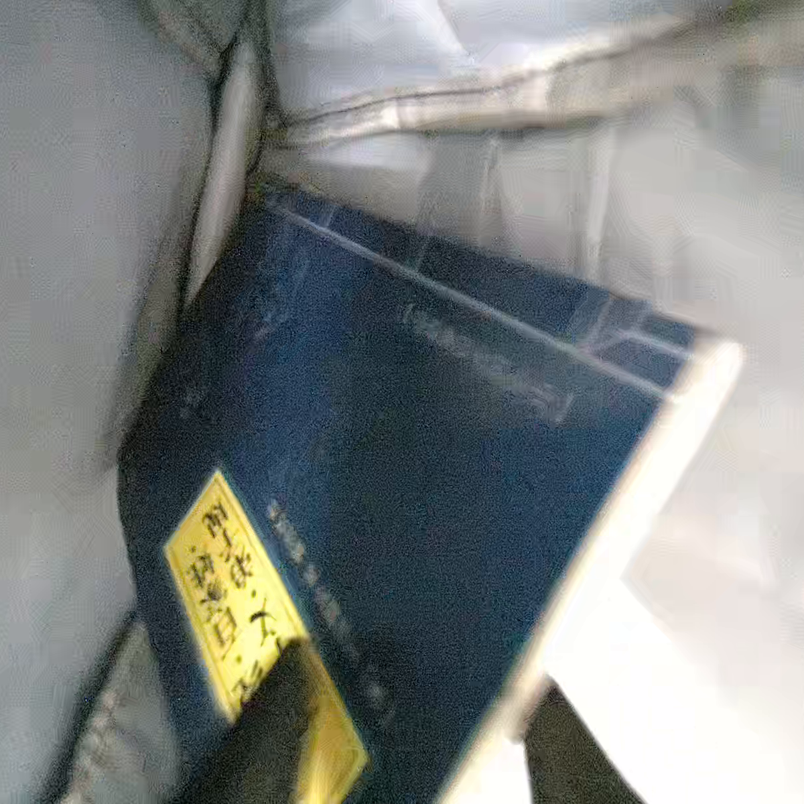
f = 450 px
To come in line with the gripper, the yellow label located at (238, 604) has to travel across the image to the right.
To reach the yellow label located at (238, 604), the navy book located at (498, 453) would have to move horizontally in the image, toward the left.
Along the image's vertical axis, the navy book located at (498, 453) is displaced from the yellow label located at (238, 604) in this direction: up.
